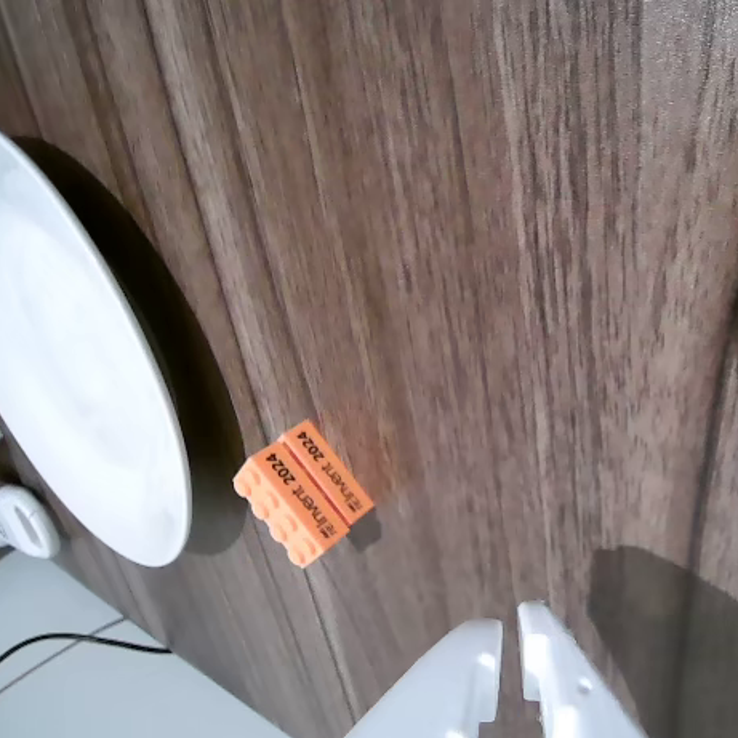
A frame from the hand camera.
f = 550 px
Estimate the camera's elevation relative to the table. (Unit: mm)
98

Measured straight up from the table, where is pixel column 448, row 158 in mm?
0

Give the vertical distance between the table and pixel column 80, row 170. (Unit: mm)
0

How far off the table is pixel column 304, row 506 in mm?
20

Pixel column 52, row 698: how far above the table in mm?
65

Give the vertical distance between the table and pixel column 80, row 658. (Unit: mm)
36

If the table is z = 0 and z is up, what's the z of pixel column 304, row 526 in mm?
24

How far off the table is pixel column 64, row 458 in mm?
17

